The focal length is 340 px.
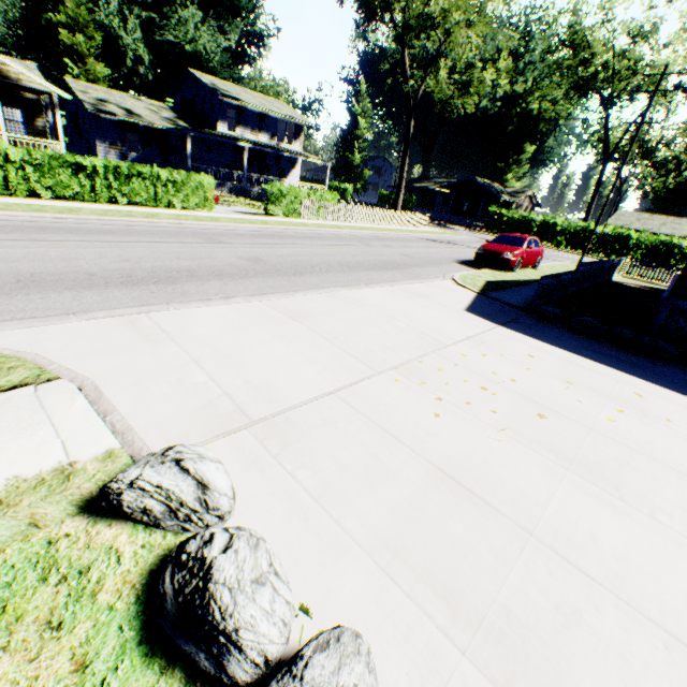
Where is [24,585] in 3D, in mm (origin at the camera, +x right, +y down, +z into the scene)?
(-1896, 1437, 2039)

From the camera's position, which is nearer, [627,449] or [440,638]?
[440,638]

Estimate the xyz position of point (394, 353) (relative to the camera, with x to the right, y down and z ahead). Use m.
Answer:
(0.87, 0.17, 5.84)

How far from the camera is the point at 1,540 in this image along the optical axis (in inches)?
87.5

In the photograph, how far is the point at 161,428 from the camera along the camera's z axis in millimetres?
3355

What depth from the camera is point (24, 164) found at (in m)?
12.6

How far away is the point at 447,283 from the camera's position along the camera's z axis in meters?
11.6

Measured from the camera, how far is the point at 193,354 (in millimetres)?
4633

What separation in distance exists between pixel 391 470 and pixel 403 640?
1.39m

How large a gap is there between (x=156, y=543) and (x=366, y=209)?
26.3 m

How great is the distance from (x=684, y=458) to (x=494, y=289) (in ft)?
26.5

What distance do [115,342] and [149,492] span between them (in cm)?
295

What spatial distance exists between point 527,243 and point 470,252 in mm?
5084

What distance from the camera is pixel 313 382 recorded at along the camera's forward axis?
4.58m

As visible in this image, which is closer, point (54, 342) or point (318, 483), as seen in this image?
point (318, 483)

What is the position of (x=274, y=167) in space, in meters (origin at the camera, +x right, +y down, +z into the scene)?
(-7.69, -19.50, 38.16)

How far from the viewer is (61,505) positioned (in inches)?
97.2

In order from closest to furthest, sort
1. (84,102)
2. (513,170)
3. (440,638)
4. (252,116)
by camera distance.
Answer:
1. (440,638)
2. (84,102)
3. (252,116)
4. (513,170)

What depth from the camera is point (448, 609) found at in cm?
229

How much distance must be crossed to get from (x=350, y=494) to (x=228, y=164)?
127 feet

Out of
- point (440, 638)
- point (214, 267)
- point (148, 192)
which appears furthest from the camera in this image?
point (148, 192)

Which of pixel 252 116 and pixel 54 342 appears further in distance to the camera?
pixel 252 116

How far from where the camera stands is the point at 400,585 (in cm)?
238
